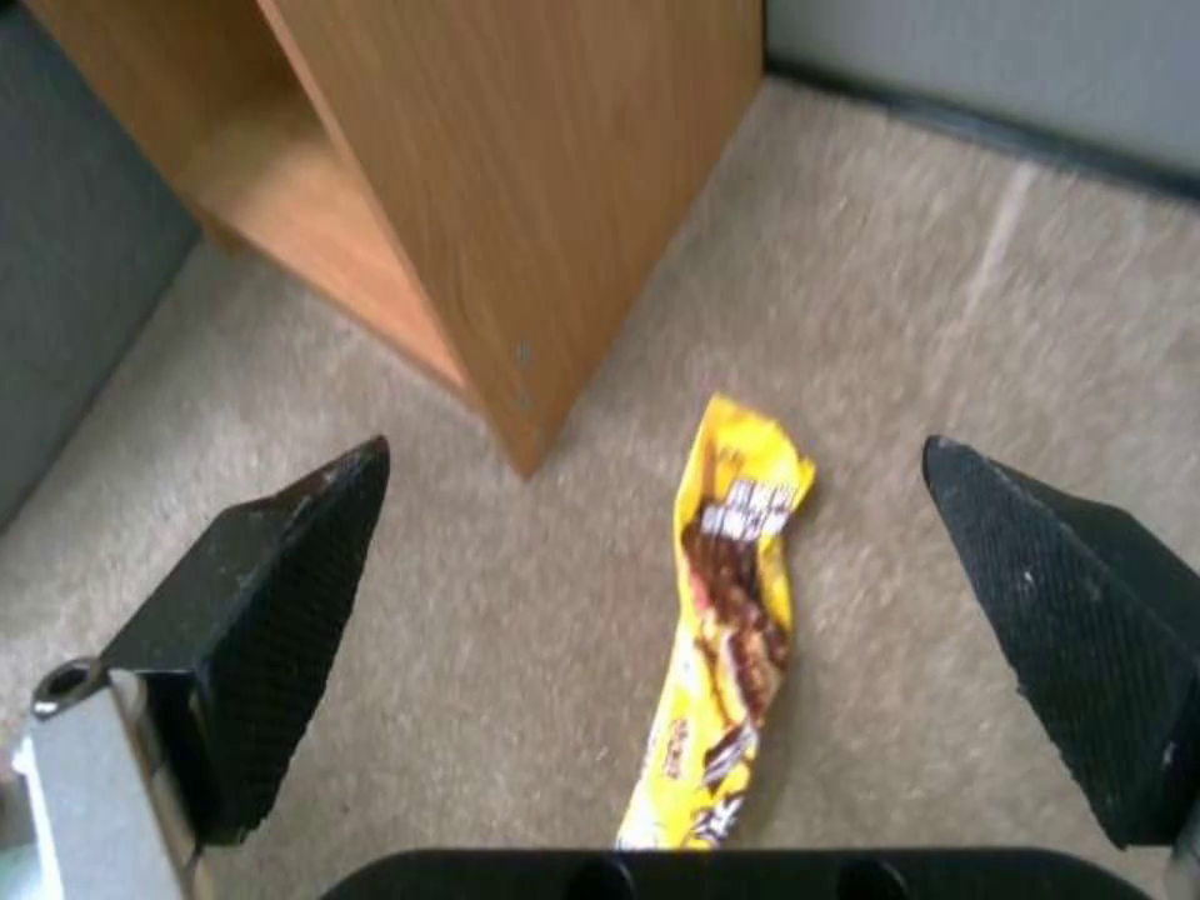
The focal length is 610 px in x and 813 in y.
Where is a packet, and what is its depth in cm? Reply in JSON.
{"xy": [726, 601], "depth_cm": 29.7}
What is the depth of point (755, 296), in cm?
38.5
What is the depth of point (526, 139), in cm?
27.8
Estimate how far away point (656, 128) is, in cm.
35.8
